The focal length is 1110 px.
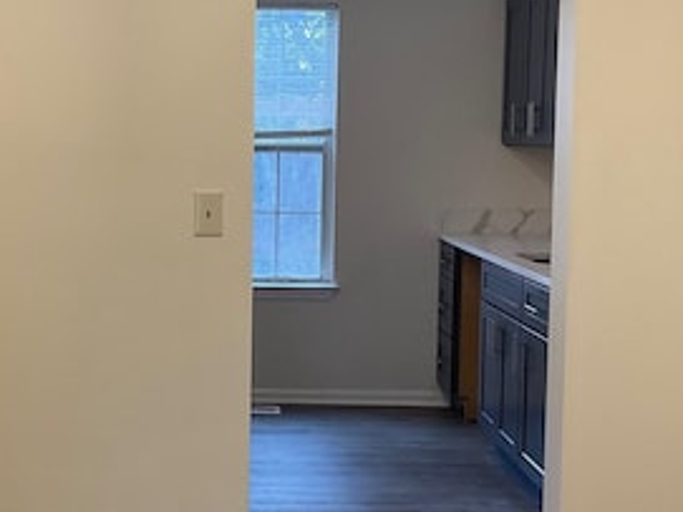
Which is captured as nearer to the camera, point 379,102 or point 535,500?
point 535,500

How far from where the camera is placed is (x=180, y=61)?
303 centimetres

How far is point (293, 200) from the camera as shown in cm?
625

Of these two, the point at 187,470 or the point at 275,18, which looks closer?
the point at 187,470

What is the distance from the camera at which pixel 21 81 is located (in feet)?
9.81

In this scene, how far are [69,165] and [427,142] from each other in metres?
3.36

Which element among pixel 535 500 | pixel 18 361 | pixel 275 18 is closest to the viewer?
pixel 18 361

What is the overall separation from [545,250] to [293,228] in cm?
146

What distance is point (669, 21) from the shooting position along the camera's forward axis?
3190mm

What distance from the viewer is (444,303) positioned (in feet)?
19.9

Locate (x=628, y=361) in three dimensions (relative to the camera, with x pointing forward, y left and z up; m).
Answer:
(3.27, -0.81, -0.30)

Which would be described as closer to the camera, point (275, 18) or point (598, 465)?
point (598, 465)

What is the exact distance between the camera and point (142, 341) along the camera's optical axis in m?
3.11

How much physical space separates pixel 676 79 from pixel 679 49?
0.27ft

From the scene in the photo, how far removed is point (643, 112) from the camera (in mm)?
3205

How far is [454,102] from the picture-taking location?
614 centimetres

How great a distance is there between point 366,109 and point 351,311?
1109 mm

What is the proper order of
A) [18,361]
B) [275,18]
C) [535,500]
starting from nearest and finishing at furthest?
[18,361] < [535,500] < [275,18]

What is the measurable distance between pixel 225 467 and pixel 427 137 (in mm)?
3322

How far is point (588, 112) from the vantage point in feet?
10.5

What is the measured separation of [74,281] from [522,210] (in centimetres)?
358

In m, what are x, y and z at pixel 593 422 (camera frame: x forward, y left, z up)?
(3.28, -0.71, -0.48)

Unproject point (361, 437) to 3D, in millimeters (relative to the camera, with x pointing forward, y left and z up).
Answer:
(5434, -91, -880)
